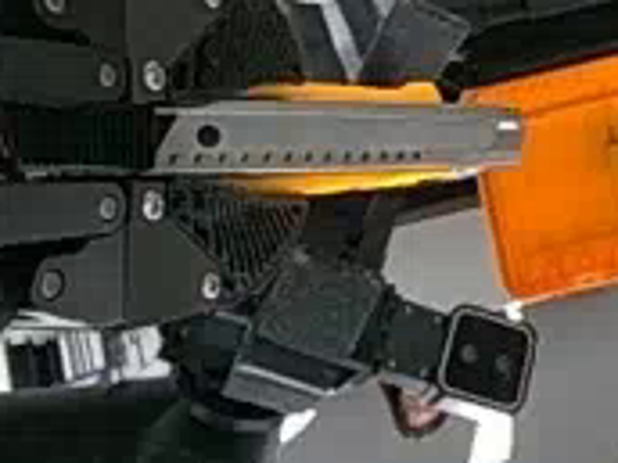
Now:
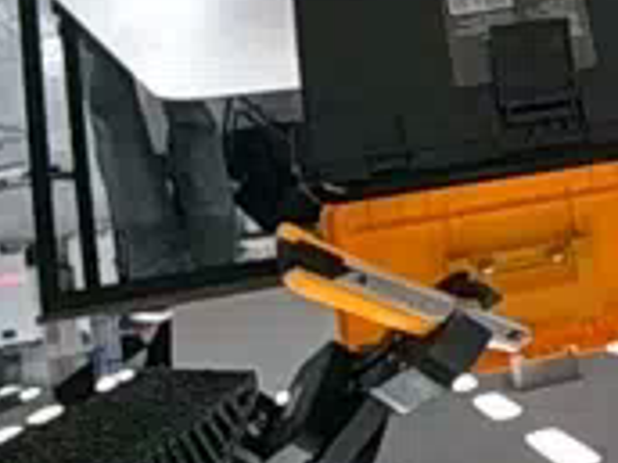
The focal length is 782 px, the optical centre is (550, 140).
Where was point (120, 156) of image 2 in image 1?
hidden
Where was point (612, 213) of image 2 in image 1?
out of view
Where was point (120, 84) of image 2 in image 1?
[313, 29]
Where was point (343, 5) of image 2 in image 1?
out of view
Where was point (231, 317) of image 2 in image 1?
[428, 240]
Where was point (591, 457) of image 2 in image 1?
out of view
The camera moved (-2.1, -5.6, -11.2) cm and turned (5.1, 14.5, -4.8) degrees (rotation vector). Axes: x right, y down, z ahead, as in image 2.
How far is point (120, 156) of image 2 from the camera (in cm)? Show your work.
Same point in image 1: hidden, so can't triangulate
Estimated depth ≈ 225.0 cm
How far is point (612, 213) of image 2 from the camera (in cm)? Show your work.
Same point in image 1: out of view, so can't triangulate
Estimated depth ≈ 80.0 cm
